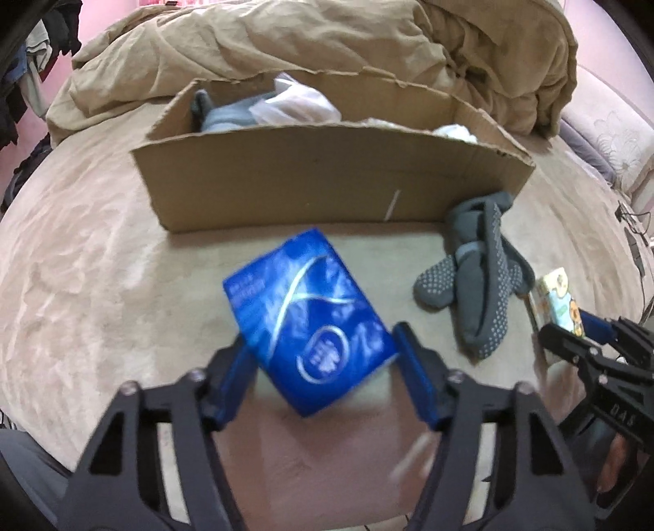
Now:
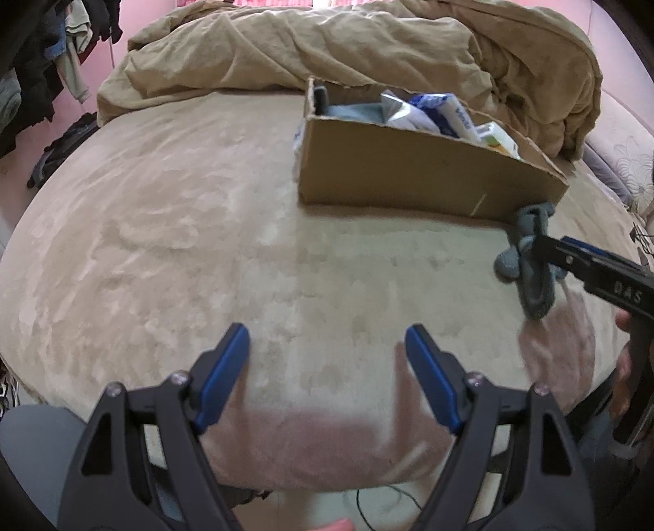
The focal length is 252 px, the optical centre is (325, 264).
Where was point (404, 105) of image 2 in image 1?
[289, 89]
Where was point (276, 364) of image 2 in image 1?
hidden
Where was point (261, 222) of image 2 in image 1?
[130, 261]
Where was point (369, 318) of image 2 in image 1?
hidden
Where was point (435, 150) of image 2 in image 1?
[290, 146]
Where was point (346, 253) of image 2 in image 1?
[200, 293]
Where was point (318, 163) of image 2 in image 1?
[159, 192]
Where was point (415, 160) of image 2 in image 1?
[267, 165]
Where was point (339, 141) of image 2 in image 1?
[166, 164]
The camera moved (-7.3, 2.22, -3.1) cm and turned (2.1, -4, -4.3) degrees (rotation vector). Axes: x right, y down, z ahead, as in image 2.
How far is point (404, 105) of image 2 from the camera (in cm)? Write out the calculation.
In image 1: (289, 89)
Lens distortion: too large to triangulate
Depth ≈ 17.0 cm
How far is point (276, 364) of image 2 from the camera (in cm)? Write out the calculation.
In image 1: hidden, so can't triangulate
Depth ≈ 12.0 cm
